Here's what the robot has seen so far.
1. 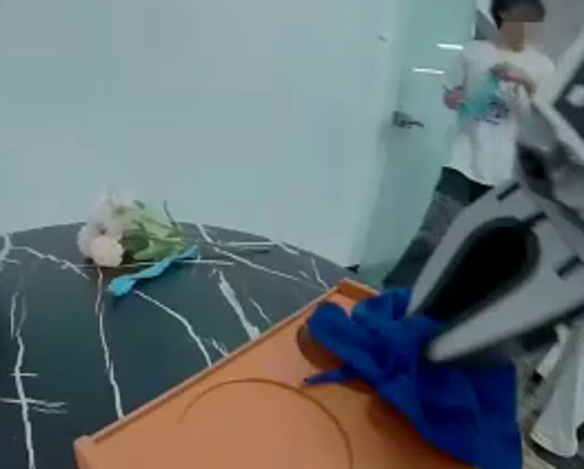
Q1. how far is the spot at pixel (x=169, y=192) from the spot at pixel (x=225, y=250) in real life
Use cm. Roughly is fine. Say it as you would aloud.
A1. Eighty-one centimetres.

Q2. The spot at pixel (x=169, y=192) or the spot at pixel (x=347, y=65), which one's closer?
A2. The spot at pixel (x=169, y=192).

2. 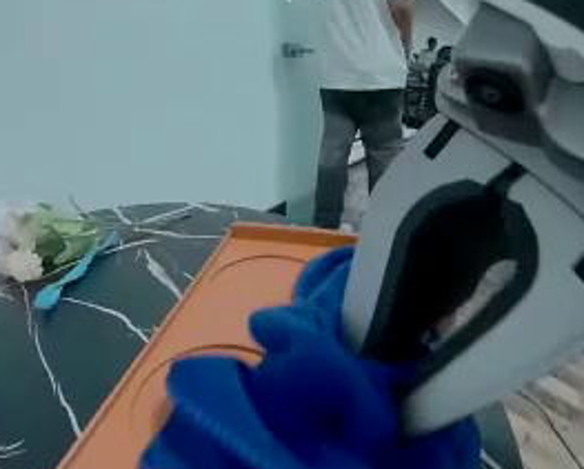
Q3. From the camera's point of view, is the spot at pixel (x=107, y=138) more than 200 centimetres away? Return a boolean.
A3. False

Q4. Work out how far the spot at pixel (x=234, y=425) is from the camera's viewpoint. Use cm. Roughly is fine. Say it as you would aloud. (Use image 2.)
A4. Ten centimetres.

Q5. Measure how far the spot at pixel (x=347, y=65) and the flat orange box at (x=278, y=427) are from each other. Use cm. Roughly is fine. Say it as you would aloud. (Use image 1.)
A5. One hundred seventy-nine centimetres.

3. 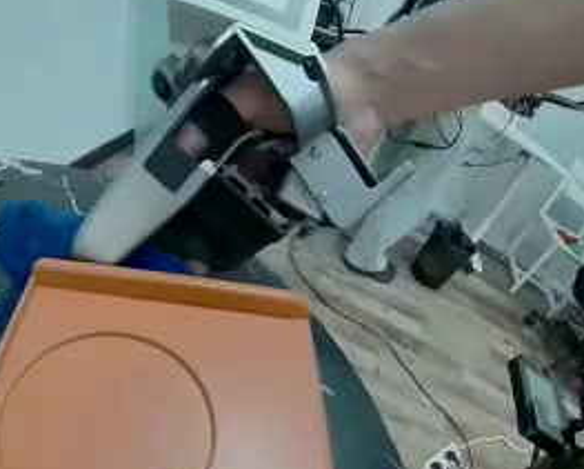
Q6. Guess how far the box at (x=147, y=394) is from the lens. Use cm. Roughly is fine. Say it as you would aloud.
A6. Twelve centimetres.

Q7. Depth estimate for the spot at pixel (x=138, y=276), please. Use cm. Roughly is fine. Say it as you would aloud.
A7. Fourteen centimetres.

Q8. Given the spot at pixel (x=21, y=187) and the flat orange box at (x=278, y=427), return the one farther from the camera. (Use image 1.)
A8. The spot at pixel (x=21, y=187).

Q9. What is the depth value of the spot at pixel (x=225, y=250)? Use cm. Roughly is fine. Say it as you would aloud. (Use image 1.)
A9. Fifty-four centimetres.

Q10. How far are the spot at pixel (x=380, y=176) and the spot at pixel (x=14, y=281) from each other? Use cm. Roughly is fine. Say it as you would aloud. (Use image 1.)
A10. One hundred ninety-eight centimetres.

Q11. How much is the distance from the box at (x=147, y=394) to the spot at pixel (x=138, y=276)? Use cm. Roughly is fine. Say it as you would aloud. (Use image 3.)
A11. Five centimetres.

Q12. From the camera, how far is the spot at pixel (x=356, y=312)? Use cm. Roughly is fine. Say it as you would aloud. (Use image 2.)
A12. Fourteen centimetres.

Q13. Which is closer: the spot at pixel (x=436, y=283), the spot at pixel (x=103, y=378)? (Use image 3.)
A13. The spot at pixel (x=103, y=378).

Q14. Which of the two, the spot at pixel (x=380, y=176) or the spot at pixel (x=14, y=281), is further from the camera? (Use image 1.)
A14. The spot at pixel (x=380, y=176).

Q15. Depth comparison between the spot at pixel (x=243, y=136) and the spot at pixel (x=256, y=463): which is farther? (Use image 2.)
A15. The spot at pixel (x=243, y=136).

